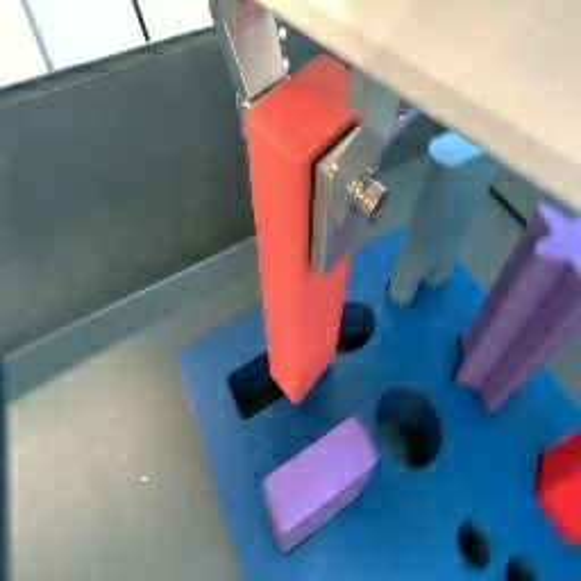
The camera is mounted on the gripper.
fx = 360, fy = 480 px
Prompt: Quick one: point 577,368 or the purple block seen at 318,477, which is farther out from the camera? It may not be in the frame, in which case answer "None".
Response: Point 577,368

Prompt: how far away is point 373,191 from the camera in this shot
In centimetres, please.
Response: Approximately 10.7 cm

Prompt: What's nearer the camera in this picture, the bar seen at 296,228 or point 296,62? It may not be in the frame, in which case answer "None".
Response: The bar seen at 296,228

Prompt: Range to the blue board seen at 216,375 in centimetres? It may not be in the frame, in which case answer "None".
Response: Approximately 24.6 cm

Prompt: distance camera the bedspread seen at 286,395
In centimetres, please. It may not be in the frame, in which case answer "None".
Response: None

